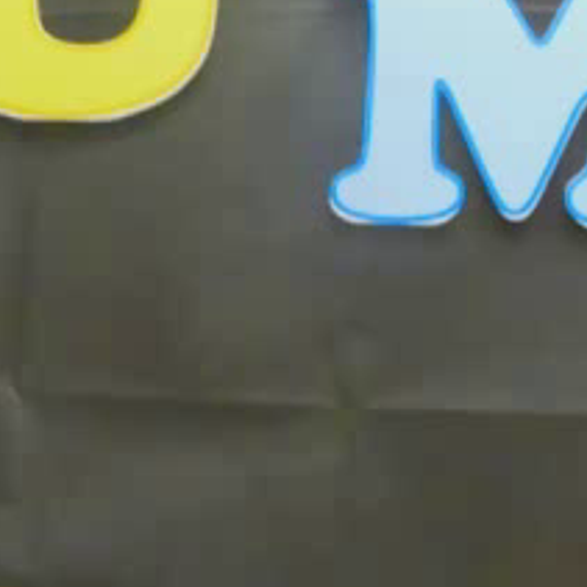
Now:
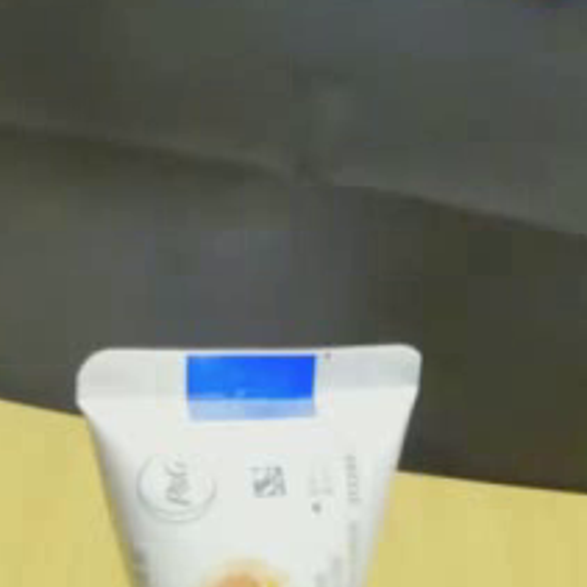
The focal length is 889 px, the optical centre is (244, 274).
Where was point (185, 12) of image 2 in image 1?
[233, 289]
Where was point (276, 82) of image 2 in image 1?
[314, 334]
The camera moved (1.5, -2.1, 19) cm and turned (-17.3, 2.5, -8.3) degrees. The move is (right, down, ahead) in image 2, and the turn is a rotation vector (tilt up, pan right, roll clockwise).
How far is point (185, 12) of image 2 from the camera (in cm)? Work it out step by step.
Same point in image 1: (233, 289)
Lens distortion: too large to triangulate
Depth by eye ≈ 68.0 cm
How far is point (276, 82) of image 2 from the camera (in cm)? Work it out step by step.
Same point in image 1: (314, 334)
Lens distortion: too large to triangulate
Depth by eye ≈ 69.4 cm
